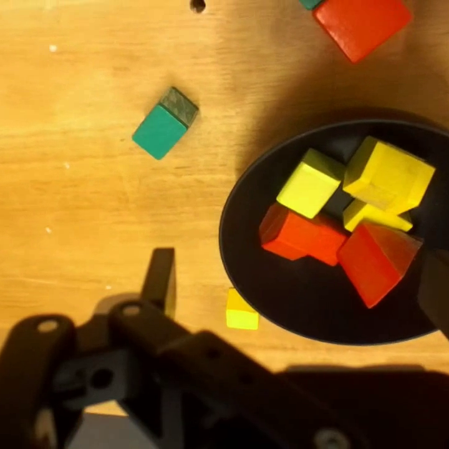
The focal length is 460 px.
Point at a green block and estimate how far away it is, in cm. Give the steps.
Pixel: (161, 130)
Edge pixels: (144, 120), (173, 145)
Apparent size = √((173 − 144)² + (145 − 120)²) = 38 px
Real size ≈ 2.4 cm
Depth = focal length × real size / apparent size = 460 × 2.4 / 38 = 29.1 cm
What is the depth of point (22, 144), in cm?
35.2
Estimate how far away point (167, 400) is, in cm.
9.6
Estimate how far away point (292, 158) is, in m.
0.311
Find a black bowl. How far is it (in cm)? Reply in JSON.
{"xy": [300, 292], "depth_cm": 34.4}
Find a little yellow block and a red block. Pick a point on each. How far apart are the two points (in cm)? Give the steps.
Little yellow block: pixel (389, 176), depth ≈ 27.4 cm
Red block: pixel (378, 251), depth ≈ 29.0 cm
Difference across the image ≈ 4.6 cm
Depth difference = 29.0 − 27.4 = 1.6 cm
Straight-line distance = √(difference across the image² + depth difference²) = √(4.6² + 1.6²) = 4.9 cm
